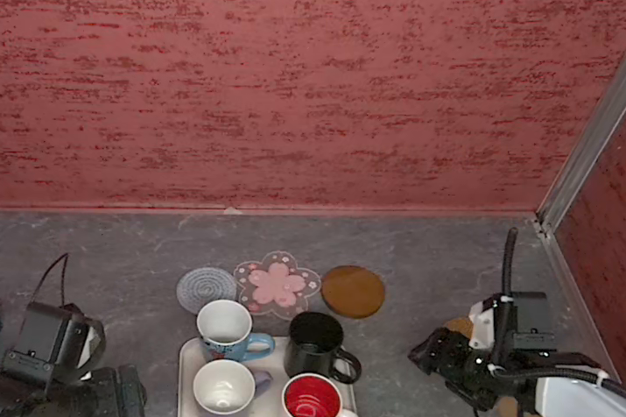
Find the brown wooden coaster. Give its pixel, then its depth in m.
(354, 292), 1.117 m
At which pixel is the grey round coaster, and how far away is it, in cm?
(197, 287), 111.9 cm
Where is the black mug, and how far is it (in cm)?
(313, 336), 95.4 cm
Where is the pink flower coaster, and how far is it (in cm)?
(279, 286), 112.7 cm
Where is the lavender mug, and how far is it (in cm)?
(224, 391), 97.0 cm
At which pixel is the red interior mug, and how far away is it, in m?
(310, 399), 0.956 m
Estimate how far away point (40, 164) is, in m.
1.19
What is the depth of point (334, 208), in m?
1.26
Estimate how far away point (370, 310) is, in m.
1.09
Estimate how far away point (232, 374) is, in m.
0.93
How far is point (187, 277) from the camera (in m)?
1.14
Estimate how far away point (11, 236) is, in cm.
121.4
